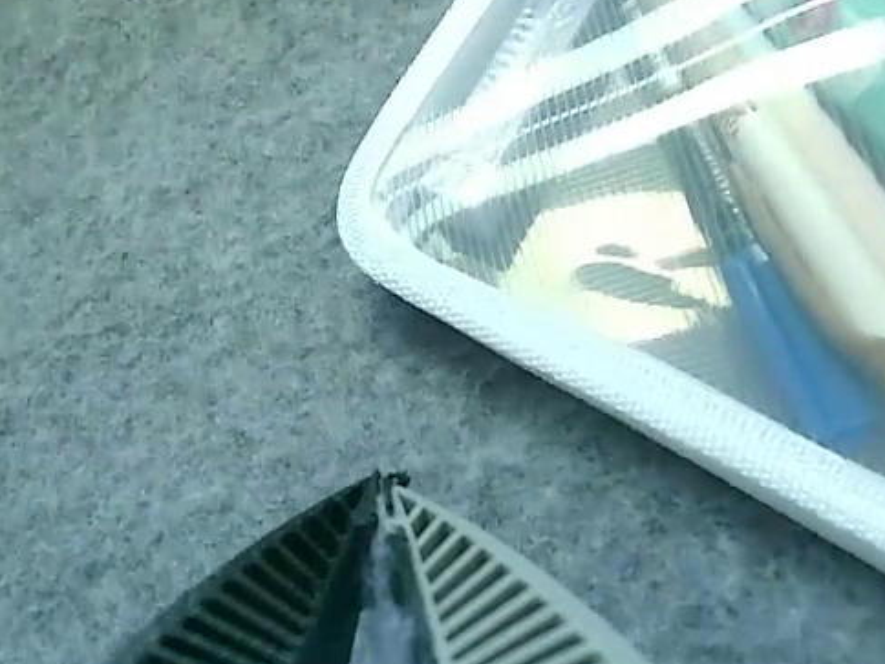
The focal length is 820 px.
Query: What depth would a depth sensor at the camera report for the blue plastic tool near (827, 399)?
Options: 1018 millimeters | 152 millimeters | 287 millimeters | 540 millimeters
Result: 152 millimeters
